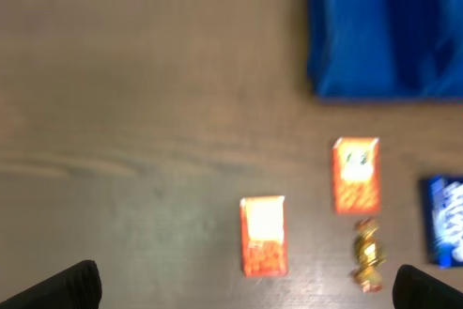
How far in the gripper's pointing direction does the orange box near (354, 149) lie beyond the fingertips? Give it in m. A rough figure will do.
0.19 meters
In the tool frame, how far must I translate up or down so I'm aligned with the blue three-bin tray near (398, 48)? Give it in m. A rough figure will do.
Up 0.05 meters
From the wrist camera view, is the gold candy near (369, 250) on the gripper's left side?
Nope
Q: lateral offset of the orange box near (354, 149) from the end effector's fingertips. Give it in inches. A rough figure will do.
Right 4 inches
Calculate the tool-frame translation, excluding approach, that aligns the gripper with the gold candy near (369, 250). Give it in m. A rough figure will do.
Right 0.11 meters; down 0.11 meters
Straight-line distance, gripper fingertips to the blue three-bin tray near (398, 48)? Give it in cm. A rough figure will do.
28 centimeters
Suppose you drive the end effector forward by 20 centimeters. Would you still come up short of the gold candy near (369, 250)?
Nope
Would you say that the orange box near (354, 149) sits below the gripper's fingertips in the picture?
Nope
